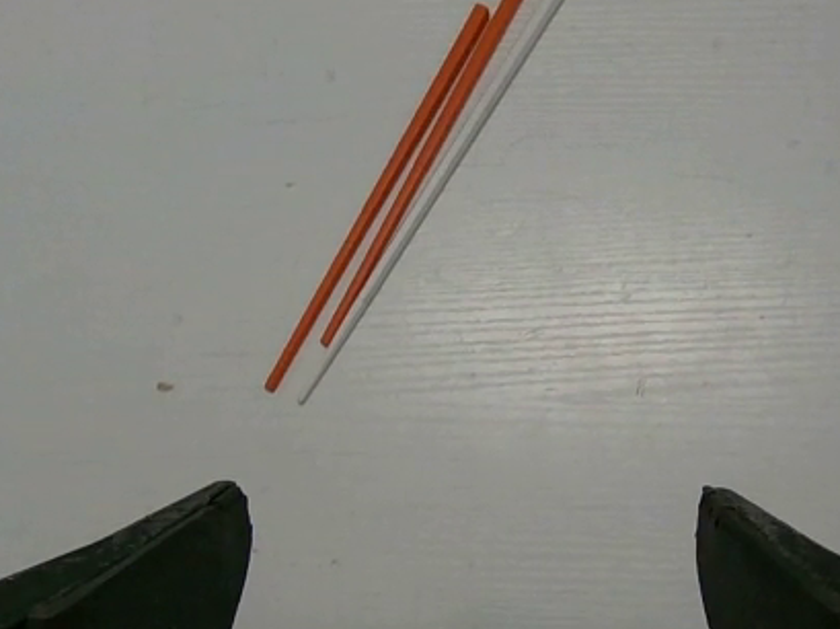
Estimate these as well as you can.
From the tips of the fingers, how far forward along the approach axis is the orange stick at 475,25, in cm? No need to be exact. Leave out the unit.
27
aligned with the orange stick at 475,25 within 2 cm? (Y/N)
N.
